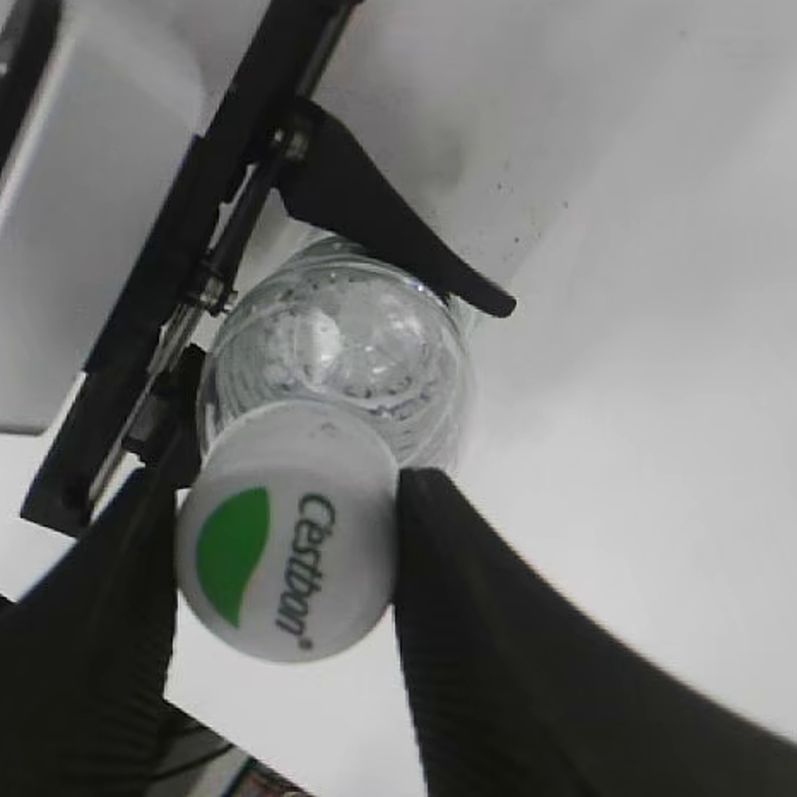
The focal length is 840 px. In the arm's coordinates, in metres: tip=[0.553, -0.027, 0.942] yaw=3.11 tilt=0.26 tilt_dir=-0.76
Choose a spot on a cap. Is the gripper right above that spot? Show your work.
Cap: pixel (286, 556)
Where the gripper would land: (290, 531)
Error right in the picture ~ 0.001 m
Error up in the picture ~ 0.002 m
Picture right, in the arm's axes = (cos(yaw), sin(yaw)) = (cos(3.11), sin(3.11)) = (-1.000, 0.032)
Picture up, in the arm's axes = (-sin(yaw), cos(yaw)) = (-0.032, -1.000)
Move = error right * picture right + error up * picture up = 0.001 * (-1.000, 0.032) + 0.002 * (-0.032, -1.000) = (-0.001, -0.002) m
Goal = tip + move = (0.553, -0.027) + (-0.001, -0.002) = (0.552, -0.029) m
Length of the move = sqrt((-0.001)**2 + (-0.002)**2) = 0.002 m
Lined up (within 0.02 m)? 0.002 < 0.02, so yes
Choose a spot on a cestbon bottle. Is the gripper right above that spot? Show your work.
Cestbon bottle: pixel (337, 361)
Where the gripper would land: (290, 531)
Error right in the picture ~ 0.000 m
Error up in the picture ~ 0.010 m
Picture right, in the arm's axes = (cos(yaw), sin(yaw)) = (cos(3.11), sin(3.11)) = (-1.000, 0.032)
Picture up, in the arm's axes = (-sin(yaw), cos(yaw)) = (-0.032, -1.000)
Move = error right * picture right + error up * picture up = 0.000 * (-1.000, 0.032) + 0.010 * (-0.032, -1.000) = (0.000, -0.010) m
Goal = tip + move = (0.553, -0.027) + (0.000, -0.010) = (0.553, -0.037) m
Length of the move = sqrt(0.000**2 + (-0.010)**2) = 0.010 m
Lined up (within 0.02 m)? 0.010 < 0.02, so yes
